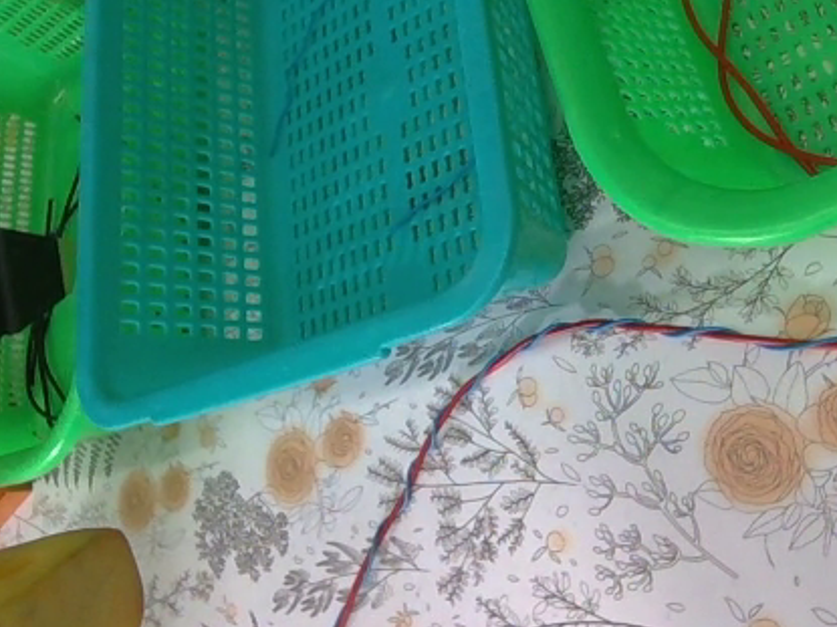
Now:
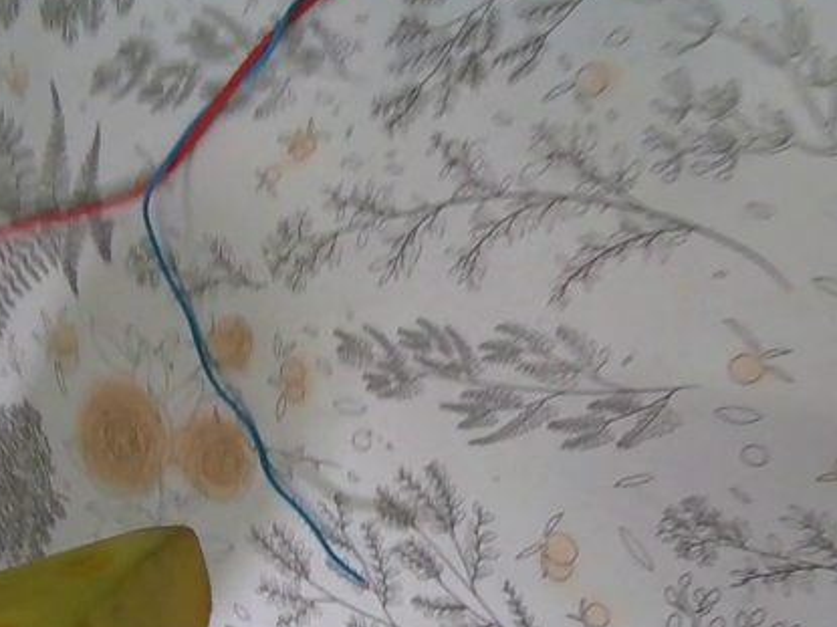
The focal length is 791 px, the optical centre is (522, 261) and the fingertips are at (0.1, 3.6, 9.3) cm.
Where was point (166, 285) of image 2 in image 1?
out of view
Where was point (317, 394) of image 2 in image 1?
out of view
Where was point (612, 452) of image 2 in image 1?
out of view
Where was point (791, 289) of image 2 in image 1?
out of view
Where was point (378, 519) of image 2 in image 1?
out of view
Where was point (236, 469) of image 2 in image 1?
out of view
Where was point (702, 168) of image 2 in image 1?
[634, 585]
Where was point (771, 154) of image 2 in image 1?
[670, 567]
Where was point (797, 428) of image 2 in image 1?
out of view
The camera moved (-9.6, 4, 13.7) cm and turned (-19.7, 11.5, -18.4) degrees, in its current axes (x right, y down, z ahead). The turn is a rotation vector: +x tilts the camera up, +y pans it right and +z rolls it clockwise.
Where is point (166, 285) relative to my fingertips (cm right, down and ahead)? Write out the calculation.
Same point in image 1: out of view, so can't triangulate
Depth by eye ≈ 26.9 cm
Right of the camera = (x - centre x) * depth / focal length = (166 - 522) * 26.9 / 791 = -12.1 cm
Down from the camera = (y - centre y) * depth / focal length = (285 - 261) * 26.9 / 791 = 0.8 cm
From the fingertips = (right, down, depth) - fingertips = (-12.1, 0.8, 26.9) - (0.1, 3.6, 9.3) = (-12.2, -2.8, 17.6) cm
If I closed now, would that point be between the fingertips? no
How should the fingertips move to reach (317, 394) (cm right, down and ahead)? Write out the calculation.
Same point in image 1: out of view, so can't triangulate
Depth by eye ≈ 24.9 cm
Right of the camera = (x - centre x) * depth / focal length = (317 - 522) * 24.9 / 791 = -6.5 cm
Down from the camera = (y - centre y) * depth / focal length = (394 - 261) * 24.9 / 791 = 4.2 cm
From the fingertips = (right, down, depth) - fingertips = (-6.5, 4.2, 24.9) - (0.1, 3.6, 9.3) = (-6.6, 0.6, 15.6) cm
If I closed now, would that point be between the fingertips? no
